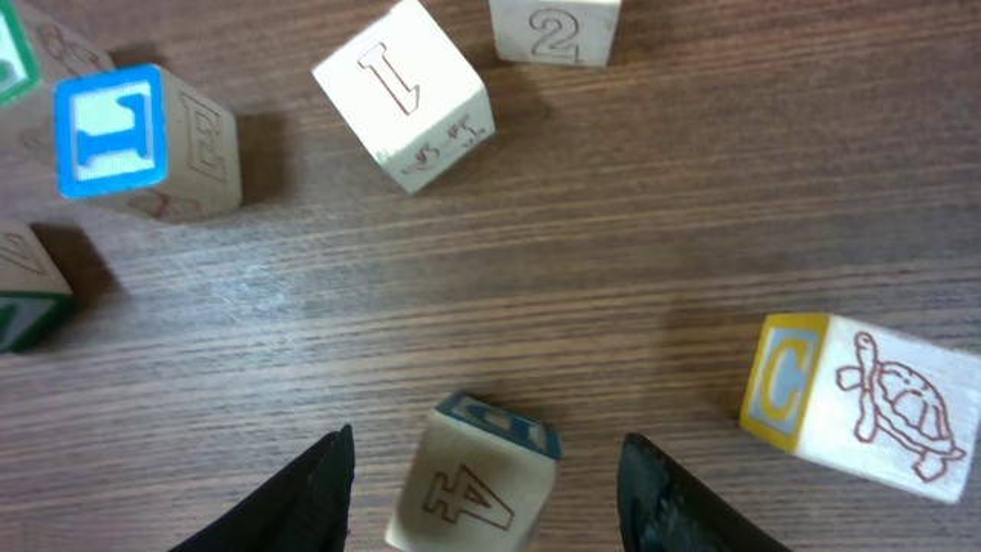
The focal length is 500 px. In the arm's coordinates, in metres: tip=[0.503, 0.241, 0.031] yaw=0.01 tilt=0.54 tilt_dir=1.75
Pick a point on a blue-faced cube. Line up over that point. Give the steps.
Blue-faced cube: at (146, 141)
Where the gripper would land: (488, 446)
Error right in the picture: about -0.085 m
Error up in the picture: about 0.069 m
Picture right, in the arm's axes = (cos(yaw), sin(yaw)) = (cos(0.01), sin(0.01)) = (1.000, 0.010)
Picture up, in the arm's axes = (-sin(yaw), cos(yaw)) = (-0.010, 1.000)
Move = error right * picture right + error up * picture up = -0.085 * (1.000, 0.010) + 0.069 * (-0.010, 1.000) = (-0.086, 0.068) m
New position = tip + move = (0.503, 0.241) + (-0.086, 0.068) = (0.417, 0.309) m
Length of the move = sqrt((-0.086)^2 + 0.068^2) = 0.110 m
Lined up before moving (within 0.02 m)? 0.110 >= 0.02, so no
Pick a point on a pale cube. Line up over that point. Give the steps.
Pale cube: at (402, 94)
Where the gripper would land: (488, 446)
Error right in the picture: about -0.021 m
Error up in the picture: about 0.077 m
Picture right, in the arm's axes = (cos(yaw), sin(yaw)) = (cos(0.01), sin(0.01)) = (1.000, 0.010)
Picture up, in the arm's axes = (-sin(yaw), cos(yaw)) = (-0.010, 1.000)
Move = error right * picture right + error up * picture up = -0.021 * (1.000, 0.010) + 0.077 * (-0.010, 1.000) = (-0.022, 0.077) m
New position = tip + move = (0.503, 0.241) + (-0.022, 0.077) = (0.481, 0.318) m
Length of the move = sqrt((-0.022)^2 + 0.077^2) = 0.080 m
Lined up before moving (within 0.02 m)? 0.080 >= 0.02, so no
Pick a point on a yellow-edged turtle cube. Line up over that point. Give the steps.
Yellow-edged turtle cube: at (859, 402)
Where the gripper would land: (488, 446)
Error right in the picture: about 0.072 m
Error up in the picture: about 0.010 m
Picture right, in the arm's axes = (cos(yaw), sin(yaw)) = (cos(0.01), sin(0.01)) = (1.000, 0.010)
Picture up, in the arm's axes = (-sin(yaw), cos(yaw)) = (-0.010, 1.000)
Move = error right * picture right + error up * picture up = 0.072 * (1.000, 0.010) + 0.010 * (-0.010, 1.000) = (0.072, 0.011) m
New position = tip + move = (0.503, 0.241) + (0.072, 0.011) = (0.575, 0.252) m
Length of the move = sqrt(0.072^2 + 0.011^2) = 0.073 m
Lined up before moving (within 0.02 m)? 0.073 >= 0.02, so no
